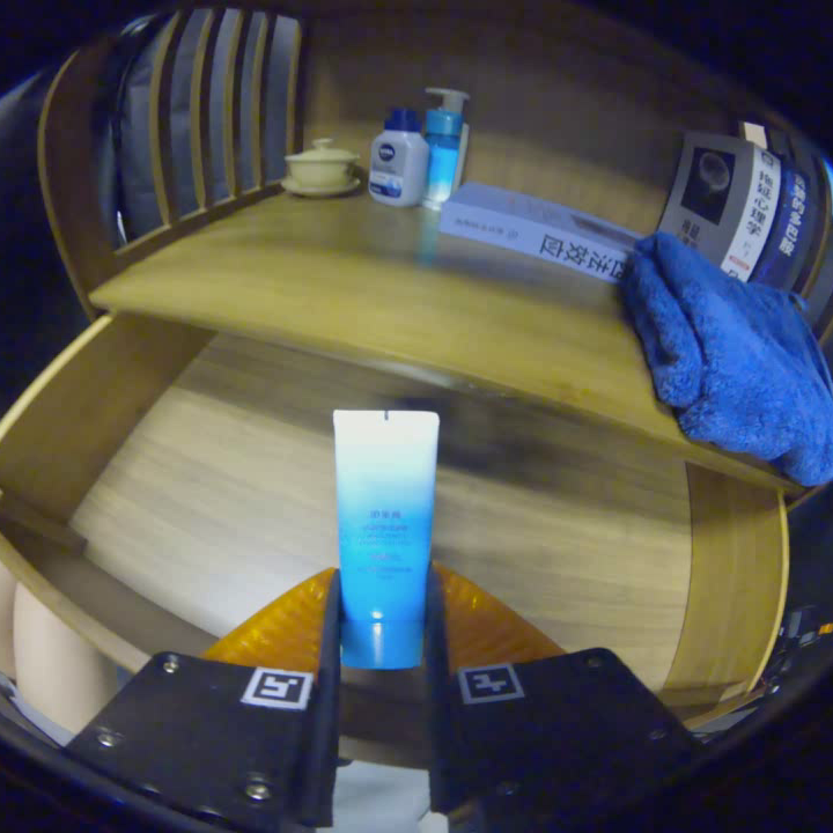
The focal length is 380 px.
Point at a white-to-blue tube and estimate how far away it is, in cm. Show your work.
Location: (383, 437)
Opposite edges: (339, 539), (430, 539)
Size in the image = 430 - 339 = 91 px
Actual size: about 3.2 cm
Depth = focal length * actual size / size in the image = 380 * 3.2 / 91 = 13.4 cm
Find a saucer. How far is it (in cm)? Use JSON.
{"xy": [290, 186], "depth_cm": 31.1}
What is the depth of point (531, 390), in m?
0.160
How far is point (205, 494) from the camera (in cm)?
22.3
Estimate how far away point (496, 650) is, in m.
0.080
